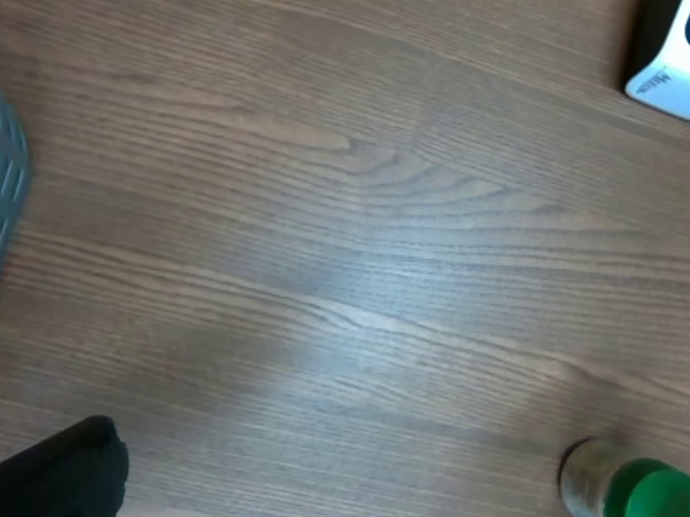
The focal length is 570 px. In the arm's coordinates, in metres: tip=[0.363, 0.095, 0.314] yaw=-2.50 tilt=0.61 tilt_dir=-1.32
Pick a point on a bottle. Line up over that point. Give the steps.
Bottle: at (633, 498)
Going straight down, the gripper lands at: (284, 342)
Error right in the image ≈ 0.224 m
Error up in the image ≈ -0.100 m
Image right, in the arm's axes = (cos(yaw), sin(yaw)) = (cos(-2.50), sin(-2.50)) = (-0.801, -0.598)
Image up, in the arm's axes = (-sin(yaw), cos(yaw)) = (0.598, -0.801)
Move = error right * image right + error up * image up = 0.224 * (-0.801, -0.598) + (-0.100) * (0.598, -0.801) = (-0.239, -0.054) m
Goal = tip + move = (0.363, 0.095) + (-0.239, -0.054) = (0.124, 0.041) m
Distance to move = sqrt((-0.239)^2 + (-0.054)^2) = 0.245 m
Lined up already (within 0.02 m)? 0.245 >= 0.02, so no
